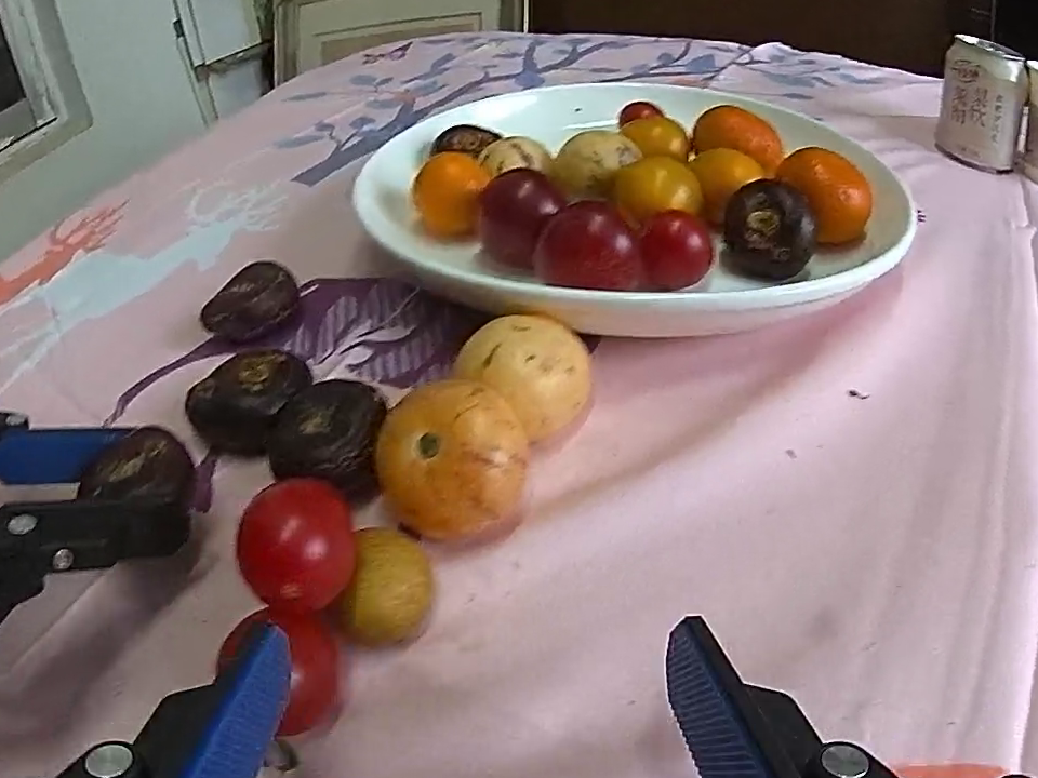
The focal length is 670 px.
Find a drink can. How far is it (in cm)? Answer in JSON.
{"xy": [984, 98], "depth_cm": 30.1}
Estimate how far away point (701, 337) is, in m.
0.232
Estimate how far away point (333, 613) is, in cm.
15.8
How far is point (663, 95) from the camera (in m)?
0.354
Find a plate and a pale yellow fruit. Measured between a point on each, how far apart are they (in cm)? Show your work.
Plate: at (726, 304), depth ≈ 18.7 cm
Pale yellow fruit: at (533, 362), depth ≈ 19.1 cm
Offset across the image ≈ 6.1 cm
Depth offset = 19.1 - 18.7 = 0.4 cm
Distance = sqrt(offset across the image^2 + depth offset^2) = sqrt(6.1^2 + 0.4^2) = 6.1 cm
